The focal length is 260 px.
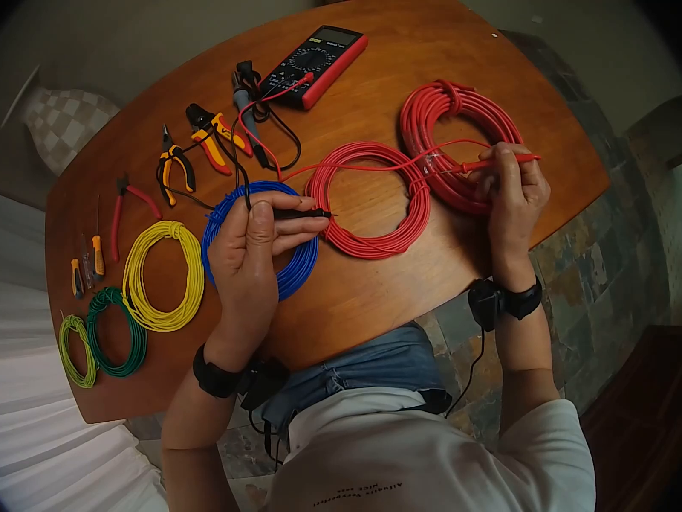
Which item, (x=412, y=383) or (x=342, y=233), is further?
(x=412, y=383)

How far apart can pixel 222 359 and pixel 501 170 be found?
30.0 centimetres

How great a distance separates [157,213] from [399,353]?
44.8cm

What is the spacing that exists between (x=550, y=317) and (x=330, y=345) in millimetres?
1258

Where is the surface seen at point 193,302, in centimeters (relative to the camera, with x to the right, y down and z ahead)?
(-17.1, 5.3, 26.8)

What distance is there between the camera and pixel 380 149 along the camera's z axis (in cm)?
27.9

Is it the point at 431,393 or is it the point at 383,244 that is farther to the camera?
the point at 431,393

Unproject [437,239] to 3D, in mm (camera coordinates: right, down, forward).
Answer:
(111, -20, 289)

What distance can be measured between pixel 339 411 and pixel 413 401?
0.120 m

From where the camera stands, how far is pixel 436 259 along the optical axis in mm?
285

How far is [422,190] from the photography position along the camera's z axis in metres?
0.276

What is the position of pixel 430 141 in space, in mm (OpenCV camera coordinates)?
(102, -129, 265)

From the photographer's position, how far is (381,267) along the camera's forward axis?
0.283 m

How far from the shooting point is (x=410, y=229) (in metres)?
0.273

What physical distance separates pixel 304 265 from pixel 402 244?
4.14 inches

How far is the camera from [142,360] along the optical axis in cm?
26.7

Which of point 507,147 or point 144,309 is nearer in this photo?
point 507,147

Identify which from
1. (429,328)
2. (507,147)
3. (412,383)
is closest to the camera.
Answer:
(507,147)

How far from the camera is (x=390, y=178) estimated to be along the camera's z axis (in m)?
0.298

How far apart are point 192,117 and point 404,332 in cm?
51.8

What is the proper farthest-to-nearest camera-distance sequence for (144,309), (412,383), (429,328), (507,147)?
(429,328) → (412,383) → (144,309) → (507,147)

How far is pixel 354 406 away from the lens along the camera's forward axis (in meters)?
0.337

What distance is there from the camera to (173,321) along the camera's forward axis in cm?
26.0
